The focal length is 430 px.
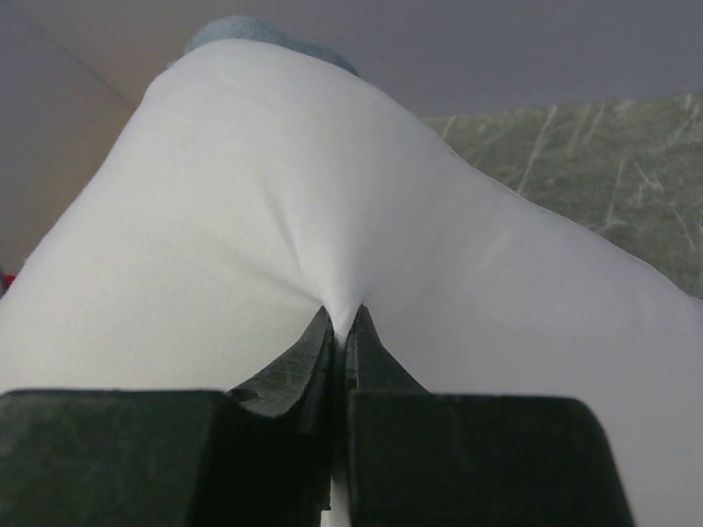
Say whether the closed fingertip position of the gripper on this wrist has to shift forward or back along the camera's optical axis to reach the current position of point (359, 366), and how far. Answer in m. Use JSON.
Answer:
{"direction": "back", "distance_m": 0.059}

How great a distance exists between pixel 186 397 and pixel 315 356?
0.205ft

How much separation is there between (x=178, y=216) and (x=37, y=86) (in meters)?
0.78

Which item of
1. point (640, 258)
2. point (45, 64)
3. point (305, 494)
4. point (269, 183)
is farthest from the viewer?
point (45, 64)

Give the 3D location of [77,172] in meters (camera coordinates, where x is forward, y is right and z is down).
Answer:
(0.798, -0.529, -0.165)

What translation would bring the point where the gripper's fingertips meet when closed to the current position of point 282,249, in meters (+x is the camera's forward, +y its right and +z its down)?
(0.015, -0.024, -0.023)

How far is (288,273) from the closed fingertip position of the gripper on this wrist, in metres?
0.03

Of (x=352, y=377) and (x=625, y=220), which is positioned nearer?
(x=352, y=377)

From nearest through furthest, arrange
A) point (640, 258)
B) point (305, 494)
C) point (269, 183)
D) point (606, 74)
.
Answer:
point (305, 494) < point (269, 183) < point (640, 258) < point (606, 74)

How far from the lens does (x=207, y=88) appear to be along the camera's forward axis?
0.20m

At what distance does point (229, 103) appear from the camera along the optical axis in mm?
192

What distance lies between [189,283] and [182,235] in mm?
21

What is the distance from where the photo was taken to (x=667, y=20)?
487 mm

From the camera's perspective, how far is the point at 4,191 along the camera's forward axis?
699 mm

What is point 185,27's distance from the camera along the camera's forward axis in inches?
26.25

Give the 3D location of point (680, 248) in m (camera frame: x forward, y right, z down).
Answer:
(0.489, 0.367, -0.015)

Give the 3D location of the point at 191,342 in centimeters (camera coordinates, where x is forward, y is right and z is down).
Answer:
(17.5, -6.9, 3.3)

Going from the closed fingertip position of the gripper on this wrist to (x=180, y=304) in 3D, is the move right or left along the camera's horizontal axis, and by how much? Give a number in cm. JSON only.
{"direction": "left", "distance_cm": 7.0}

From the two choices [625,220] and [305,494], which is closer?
[305,494]

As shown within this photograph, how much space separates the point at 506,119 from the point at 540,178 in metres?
0.12

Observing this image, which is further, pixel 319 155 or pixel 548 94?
pixel 548 94

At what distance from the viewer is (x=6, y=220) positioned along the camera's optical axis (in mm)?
700

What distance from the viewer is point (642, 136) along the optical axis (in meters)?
0.56

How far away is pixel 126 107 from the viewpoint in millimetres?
882

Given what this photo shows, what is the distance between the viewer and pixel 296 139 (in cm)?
17.7

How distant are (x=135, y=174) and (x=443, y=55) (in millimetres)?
521

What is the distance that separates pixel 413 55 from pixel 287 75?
0.48 m
